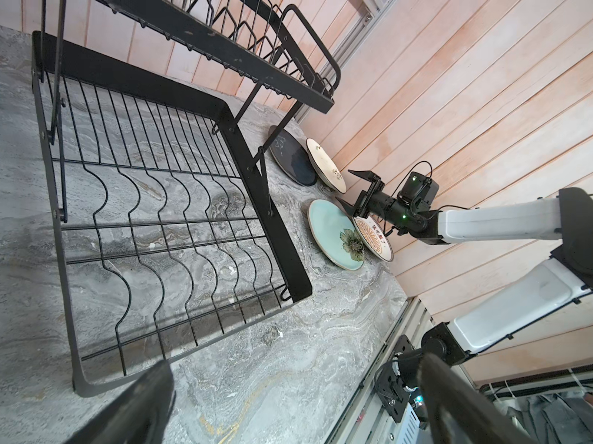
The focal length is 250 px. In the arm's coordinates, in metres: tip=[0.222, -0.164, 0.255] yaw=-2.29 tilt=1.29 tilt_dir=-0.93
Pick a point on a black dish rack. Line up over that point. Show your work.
Black dish rack: at (181, 264)
Spot straight below the gripper: (139, 441)
Error right in the picture: about -0.018 m (measured parallel to the ground, though from here the point appears right of the landing spot)
Error up in the picture: about 0.180 m
Picture right, in the arm's axes = (cos(yaw), sin(yaw)) = (cos(-2.29), sin(-2.29)) = (-0.659, -0.752)
Picture up, in the arm's axes = (-sin(yaw), cos(yaw)) = (0.752, -0.659)
Move = error right * picture right + error up * picture up = -0.018 * (-0.659, -0.752) + 0.180 * (0.752, -0.659) = (0.147, -0.105) m
Goal = tip + move = (0.222, -0.164) + (0.147, -0.105) = (0.369, -0.269) m
Length of the move = sqrt(0.147^2 + (-0.105)^2) = 0.181 m
Lined up before moving (within 0.02 m)? 0.181 >= 0.02, so no
